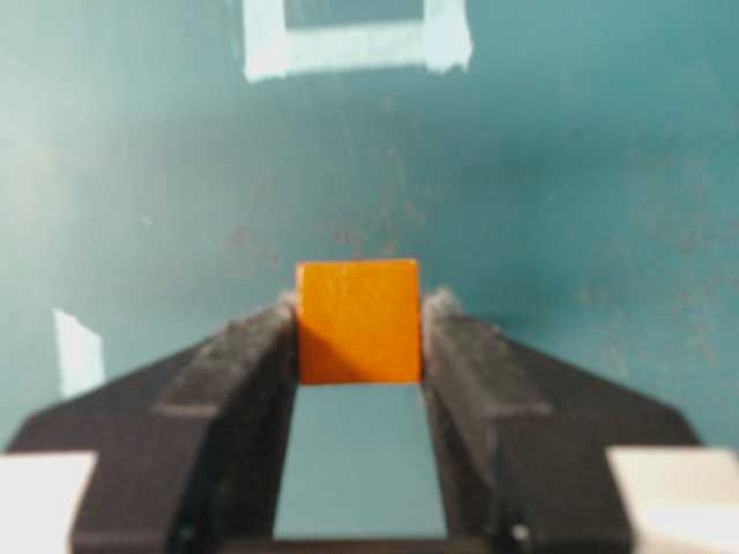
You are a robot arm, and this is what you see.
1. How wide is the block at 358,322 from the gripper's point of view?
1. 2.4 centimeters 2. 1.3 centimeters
1.
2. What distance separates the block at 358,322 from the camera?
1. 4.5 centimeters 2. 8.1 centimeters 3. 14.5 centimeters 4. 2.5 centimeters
3.
